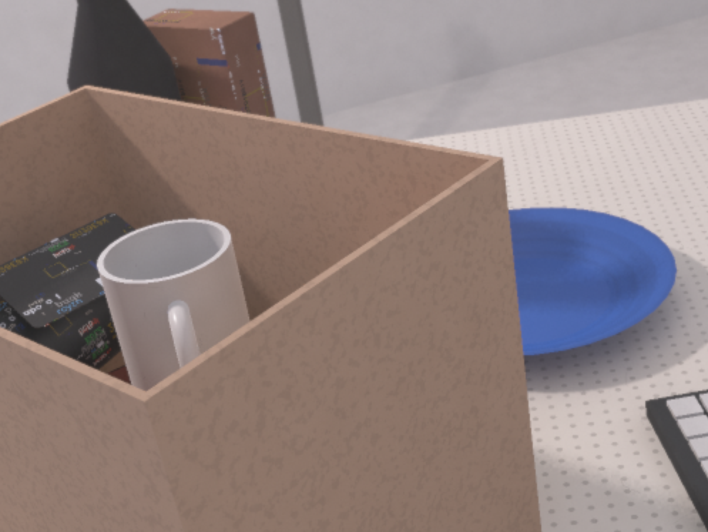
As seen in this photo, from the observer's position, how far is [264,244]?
0.620m

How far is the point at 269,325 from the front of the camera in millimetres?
396

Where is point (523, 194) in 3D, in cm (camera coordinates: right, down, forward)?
(14.3, -6.0, 95.5)

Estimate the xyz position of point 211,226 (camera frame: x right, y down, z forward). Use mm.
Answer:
(-71, -20, 562)

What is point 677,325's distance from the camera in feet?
2.444

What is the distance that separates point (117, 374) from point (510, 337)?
236 mm

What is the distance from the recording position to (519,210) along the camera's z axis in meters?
0.876

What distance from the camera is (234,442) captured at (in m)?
0.394

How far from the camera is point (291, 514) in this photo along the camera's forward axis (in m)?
0.426

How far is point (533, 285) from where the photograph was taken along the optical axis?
812 mm

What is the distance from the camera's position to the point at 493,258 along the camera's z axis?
49.3cm

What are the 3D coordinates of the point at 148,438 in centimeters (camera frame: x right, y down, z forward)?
(-6.7, 5.7, 37.0)

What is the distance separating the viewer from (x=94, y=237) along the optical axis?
626 mm
